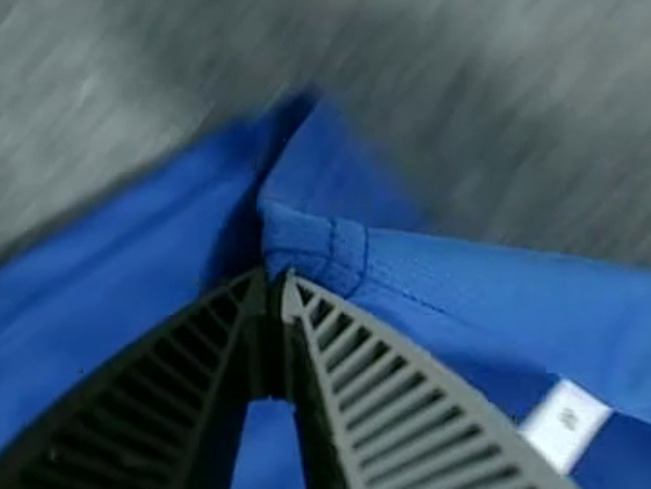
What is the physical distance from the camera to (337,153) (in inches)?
9.83

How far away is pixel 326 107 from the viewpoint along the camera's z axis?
0.25 m

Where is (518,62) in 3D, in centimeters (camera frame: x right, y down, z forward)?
(6.1, -5.8, 25.9)

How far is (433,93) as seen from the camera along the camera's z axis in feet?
0.84

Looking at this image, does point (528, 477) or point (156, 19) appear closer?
point (528, 477)

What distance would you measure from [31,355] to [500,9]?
176 millimetres

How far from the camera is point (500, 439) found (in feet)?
0.30

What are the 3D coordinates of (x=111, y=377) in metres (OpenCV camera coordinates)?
(-0.027, 0.016, 0.104)

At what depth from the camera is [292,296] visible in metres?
0.13

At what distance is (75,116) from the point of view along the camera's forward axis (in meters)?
0.24

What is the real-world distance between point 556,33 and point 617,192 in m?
0.06

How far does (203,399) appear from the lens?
4.07 inches

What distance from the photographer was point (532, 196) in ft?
0.86

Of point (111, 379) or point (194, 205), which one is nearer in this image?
point (111, 379)

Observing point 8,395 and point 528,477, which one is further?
point 8,395

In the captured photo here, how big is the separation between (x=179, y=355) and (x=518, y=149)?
0.18 m

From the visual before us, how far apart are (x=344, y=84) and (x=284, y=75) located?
0.062 ft

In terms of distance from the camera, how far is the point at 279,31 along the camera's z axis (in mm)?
246

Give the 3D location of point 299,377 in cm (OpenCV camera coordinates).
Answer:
(-0.4, 1.9, 11.8)

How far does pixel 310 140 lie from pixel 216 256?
0.04 m

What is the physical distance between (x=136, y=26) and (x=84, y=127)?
3.4 centimetres
